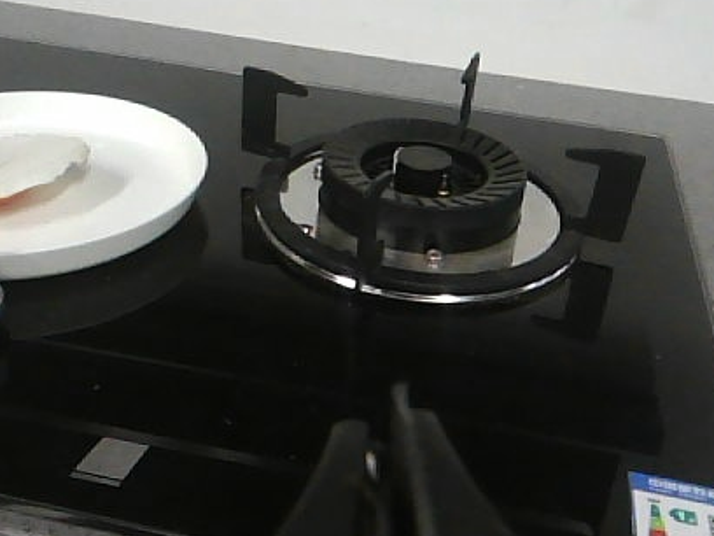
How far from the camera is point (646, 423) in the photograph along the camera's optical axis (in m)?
0.340

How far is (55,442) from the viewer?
308 mm

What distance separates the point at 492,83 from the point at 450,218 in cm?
30.7

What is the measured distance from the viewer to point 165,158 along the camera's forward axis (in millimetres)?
480

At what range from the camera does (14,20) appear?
0.708 metres

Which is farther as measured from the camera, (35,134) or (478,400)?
(35,134)

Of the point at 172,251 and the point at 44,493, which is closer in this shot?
the point at 44,493

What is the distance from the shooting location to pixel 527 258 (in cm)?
42.7

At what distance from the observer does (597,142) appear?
590 millimetres

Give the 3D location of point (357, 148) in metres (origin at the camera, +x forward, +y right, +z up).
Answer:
(0.465, 0.000, 0.065)

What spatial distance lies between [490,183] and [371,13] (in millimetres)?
310

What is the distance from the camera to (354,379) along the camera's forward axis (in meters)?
0.349

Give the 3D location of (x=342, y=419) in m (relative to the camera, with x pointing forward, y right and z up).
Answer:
(0.329, -0.006, -0.057)

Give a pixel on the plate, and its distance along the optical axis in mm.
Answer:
(151,181), 468 mm

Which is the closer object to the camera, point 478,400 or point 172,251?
point 478,400

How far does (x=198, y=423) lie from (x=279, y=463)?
3.6 centimetres

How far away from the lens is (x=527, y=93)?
0.670 m

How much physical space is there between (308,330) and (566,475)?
12.4 cm
